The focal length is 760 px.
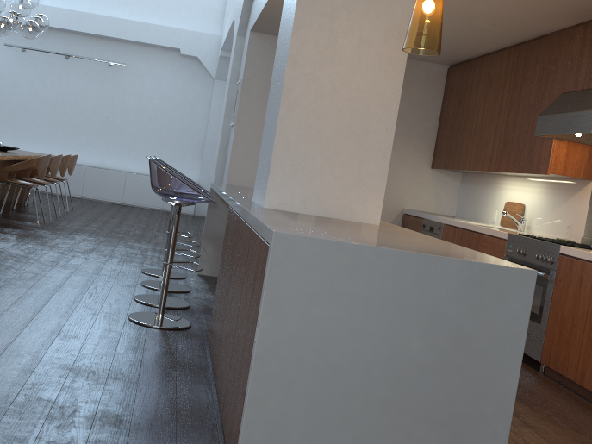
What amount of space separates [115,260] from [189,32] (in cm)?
786

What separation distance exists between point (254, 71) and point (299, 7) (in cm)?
452

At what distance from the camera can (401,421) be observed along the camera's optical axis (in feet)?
8.50

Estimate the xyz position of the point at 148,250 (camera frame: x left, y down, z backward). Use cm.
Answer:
(157, 30, -809)

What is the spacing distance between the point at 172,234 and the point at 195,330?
0.61 m

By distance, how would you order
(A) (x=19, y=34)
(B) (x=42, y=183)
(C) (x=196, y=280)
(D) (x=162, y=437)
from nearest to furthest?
1. (D) (x=162, y=437)
2. (C) (x=196, y=280)
3. (B) (x=42, y=183)
4. (A) (x=19, y=34)

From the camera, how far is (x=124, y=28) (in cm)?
1364

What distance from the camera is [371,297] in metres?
2.54

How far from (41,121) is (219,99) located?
3.32 metres

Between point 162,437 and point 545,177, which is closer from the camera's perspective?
point 162,437

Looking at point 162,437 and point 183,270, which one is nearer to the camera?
point 162,437

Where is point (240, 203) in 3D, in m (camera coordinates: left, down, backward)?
(0.29, -0.10, -3.94)

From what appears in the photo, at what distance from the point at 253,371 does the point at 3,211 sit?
309 inches

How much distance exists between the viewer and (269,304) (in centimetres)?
249

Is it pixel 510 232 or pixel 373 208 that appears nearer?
pixel 373 208

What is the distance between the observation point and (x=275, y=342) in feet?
8.21

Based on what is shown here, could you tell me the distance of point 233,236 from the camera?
386 centimetres

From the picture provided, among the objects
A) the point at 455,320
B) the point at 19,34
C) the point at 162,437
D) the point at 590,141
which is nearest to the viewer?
the point at 455,320

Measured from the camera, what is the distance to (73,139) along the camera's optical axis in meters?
14.0

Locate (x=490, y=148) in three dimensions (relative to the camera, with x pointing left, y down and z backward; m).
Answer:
(-1.77, -0.67, -7.10)

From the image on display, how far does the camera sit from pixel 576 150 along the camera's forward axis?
5995 mm

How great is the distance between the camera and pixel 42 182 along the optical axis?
9.51m

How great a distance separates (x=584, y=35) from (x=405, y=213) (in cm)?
323
